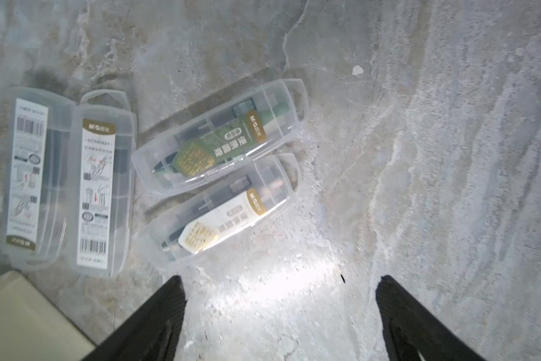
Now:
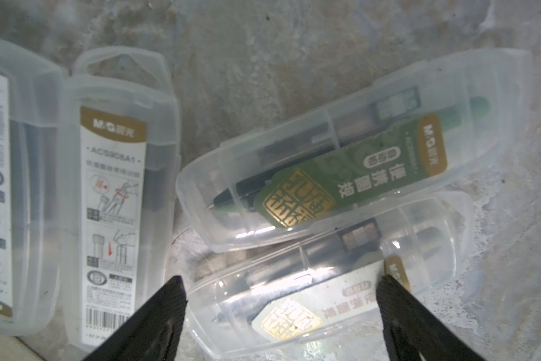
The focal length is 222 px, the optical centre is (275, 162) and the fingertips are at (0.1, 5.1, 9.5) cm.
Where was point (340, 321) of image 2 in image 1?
[229, 234]
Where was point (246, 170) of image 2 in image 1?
[170, 149]
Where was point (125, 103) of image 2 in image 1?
[104, 115]
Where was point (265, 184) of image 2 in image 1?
[178, 153]
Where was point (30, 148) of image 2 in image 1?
[55, 143]
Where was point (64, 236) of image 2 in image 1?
[70, 193]
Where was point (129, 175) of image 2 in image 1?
[106, 152]
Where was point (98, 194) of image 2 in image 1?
[90, 164]
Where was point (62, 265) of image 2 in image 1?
[68, 214]
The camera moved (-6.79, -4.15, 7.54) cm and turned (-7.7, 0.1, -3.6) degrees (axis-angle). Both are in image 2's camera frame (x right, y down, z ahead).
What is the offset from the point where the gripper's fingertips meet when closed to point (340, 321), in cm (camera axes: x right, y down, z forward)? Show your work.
In image 1: (229, 234)
Lens distortion: small
With the camera's turn undone = (229, 234) rotated by (7.7, -0.1, 3.6) degrees = (227, 199)
Parallax in y = 199 - 321 = -122 px
Pixels from centre = 199 - 162 = 37 px
Depth = (focal length · move down - pixels from centre · move ahead) / parallax = (222 · (-4.15) - 37 · 7.54) / (-122) = (-921.3 - 278.98) / (-122) = -1200.28 / (-122) = 9.8 cm
Right of the camera ≈ 2.9 cm
Down from the camera ≈ 6.6 cm
Offset = (right, down, depth) - fingertips = (2.9, 6.6, 9.8) - (0.1, 5.1, 9.5) = (2.8, 1.5, 0.3) cm
Would closing now pinch that exact spot? maybe
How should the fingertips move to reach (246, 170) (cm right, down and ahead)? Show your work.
In image 1: (170, 149)
Lens distortion: small
With the camera's turn undone = (170, 149) rotated by (7.7, -0.1, 3.6) degrees = (169, 112)
Parallax in x = 169 - 246 = -77 px
Pixels from centre = 169 - 275 = -106 px
Depth = (focal length · move right - pixels from centre · move ahead) / parallax = (222 · (-6.79) - (-106) · 7.54) / (-77) = (-1507.38 - (-799.24)) / (-77) = -708.14 / (-77) = 9.2 cm
Right of the camera = (x - centre x) · depth / focal length = (246 - 275) · 9.2 / 222 = -1.2 cm
Down from the camera = (y - centre y) · depth / focal length = (170 - 162) · 9.2 / 222 = 0.3 cm
Offset = (right, down, depth) - fingertips = (-1.2, 0.3, 9.2) - (0.1, 5.1, 9.5) = (-1.3, -4.8, -0.3) cm
Would closing now pinch that exact spot? no
